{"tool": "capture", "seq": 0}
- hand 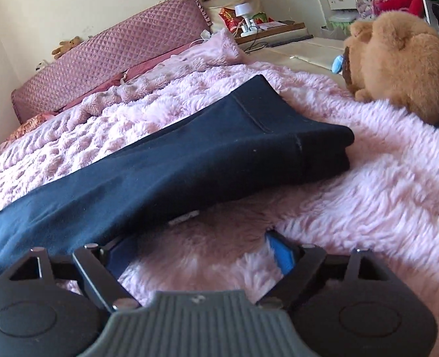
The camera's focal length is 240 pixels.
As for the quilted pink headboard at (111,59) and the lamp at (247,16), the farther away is the quilted pink headboard.
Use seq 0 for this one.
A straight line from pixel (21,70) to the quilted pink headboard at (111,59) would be 1.20 m long.
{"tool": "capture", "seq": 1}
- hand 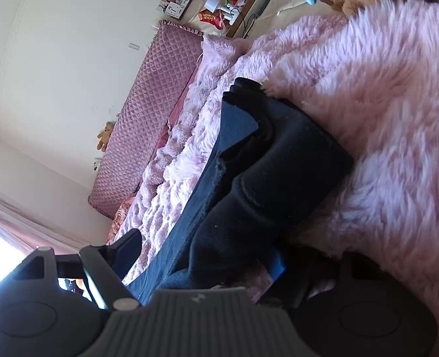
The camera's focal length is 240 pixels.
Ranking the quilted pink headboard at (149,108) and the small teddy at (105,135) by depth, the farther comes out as the small teddy.
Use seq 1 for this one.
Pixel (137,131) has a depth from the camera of 2.01 m.
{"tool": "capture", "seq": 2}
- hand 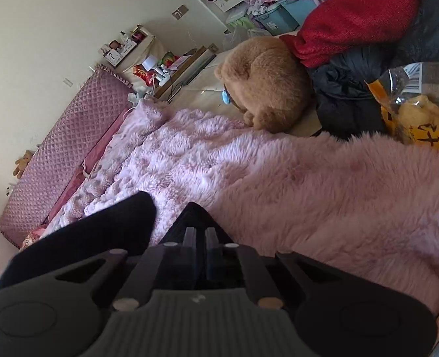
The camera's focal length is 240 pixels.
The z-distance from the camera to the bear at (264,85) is 0.37 m.
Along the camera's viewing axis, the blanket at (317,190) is 0.21 m out.
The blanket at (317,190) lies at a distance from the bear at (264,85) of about 0.22 m.
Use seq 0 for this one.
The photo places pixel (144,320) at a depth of 0.05 m.
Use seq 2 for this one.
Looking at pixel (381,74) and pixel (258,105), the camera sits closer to pixel (381,74).
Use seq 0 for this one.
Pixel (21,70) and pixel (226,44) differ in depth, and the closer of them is pixel (226,44).
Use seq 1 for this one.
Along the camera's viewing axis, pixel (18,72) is 1.77 m out.
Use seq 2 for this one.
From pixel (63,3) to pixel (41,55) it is 0.56 m.
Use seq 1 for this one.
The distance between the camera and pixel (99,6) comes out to 1.62 m.
